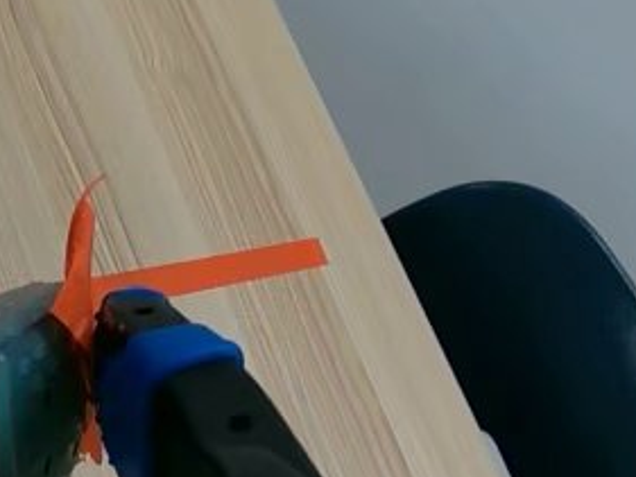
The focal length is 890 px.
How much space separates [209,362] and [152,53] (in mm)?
499

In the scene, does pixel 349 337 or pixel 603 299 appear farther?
pixel 603 299

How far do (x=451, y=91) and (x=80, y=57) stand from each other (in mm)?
686

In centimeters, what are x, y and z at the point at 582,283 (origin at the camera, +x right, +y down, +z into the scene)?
(17.1, 3.1, 61.3)

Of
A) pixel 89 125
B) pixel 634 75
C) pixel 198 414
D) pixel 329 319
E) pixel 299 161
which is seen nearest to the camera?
pixel 198 414

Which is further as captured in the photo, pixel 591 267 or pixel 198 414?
pixel 591 267

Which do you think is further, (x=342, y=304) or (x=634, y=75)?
(x=634, y=75)

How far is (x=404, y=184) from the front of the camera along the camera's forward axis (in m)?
1.292

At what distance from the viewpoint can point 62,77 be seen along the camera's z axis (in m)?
0.524

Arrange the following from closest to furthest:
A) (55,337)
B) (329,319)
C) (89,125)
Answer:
(55,337) → (89,125) → (329,319)

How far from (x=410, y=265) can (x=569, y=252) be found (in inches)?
4.09

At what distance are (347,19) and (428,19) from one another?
9.3cm

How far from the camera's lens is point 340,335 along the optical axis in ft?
1.841

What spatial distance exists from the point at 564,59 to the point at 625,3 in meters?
0.094

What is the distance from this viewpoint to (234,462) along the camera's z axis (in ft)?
0.270

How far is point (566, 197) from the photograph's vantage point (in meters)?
1.270

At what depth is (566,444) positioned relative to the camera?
603 millimetres

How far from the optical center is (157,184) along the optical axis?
1.740 ft

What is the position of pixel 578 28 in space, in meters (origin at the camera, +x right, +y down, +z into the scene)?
(0.283, -0.232, 1.054)

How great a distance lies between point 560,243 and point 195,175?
0.812 feet

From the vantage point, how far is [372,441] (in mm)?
538

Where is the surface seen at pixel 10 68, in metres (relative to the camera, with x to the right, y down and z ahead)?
(-0.179, -0.100, 0.505)

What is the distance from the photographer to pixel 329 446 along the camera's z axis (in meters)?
0.518
